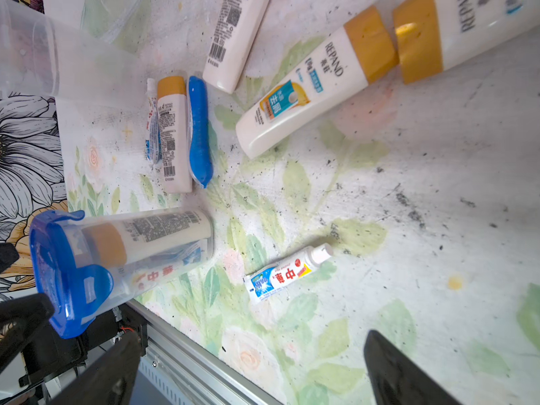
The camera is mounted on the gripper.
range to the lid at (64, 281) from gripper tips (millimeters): 134
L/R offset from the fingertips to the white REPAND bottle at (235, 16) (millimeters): left: 14
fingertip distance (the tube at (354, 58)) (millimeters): 161
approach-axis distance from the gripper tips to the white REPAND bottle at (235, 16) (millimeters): 167
